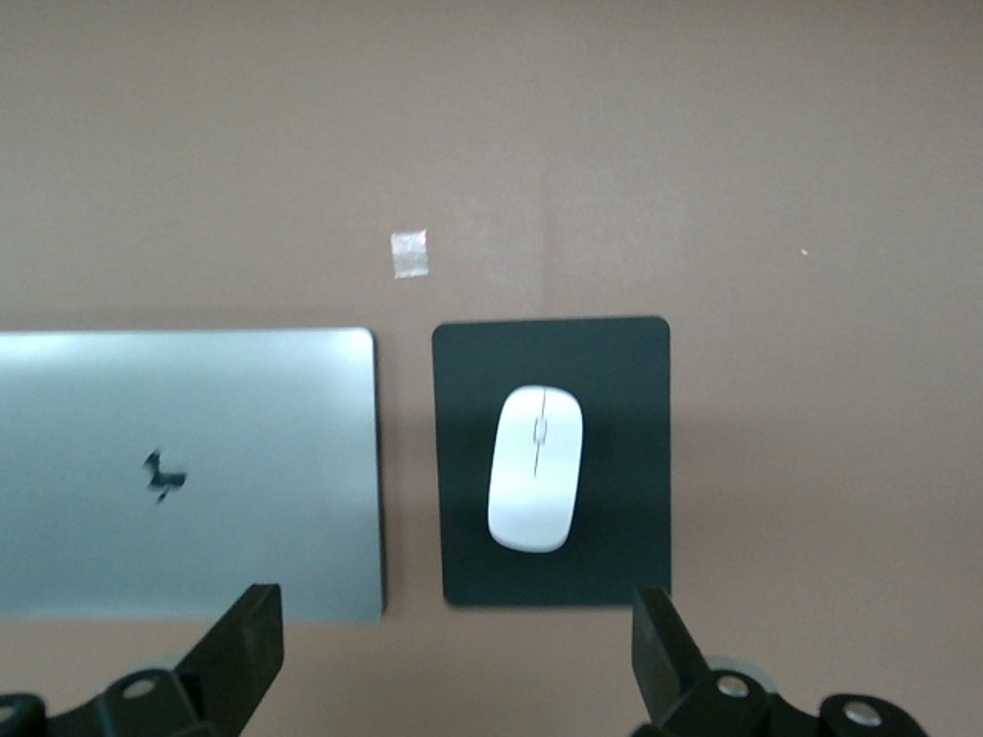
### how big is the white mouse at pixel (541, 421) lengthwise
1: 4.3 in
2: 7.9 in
1: 4.3 in

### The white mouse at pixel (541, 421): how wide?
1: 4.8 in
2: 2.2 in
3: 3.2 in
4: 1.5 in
2: 2.2 in

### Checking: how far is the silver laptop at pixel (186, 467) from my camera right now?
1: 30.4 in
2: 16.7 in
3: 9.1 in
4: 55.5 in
2: 16.7 in

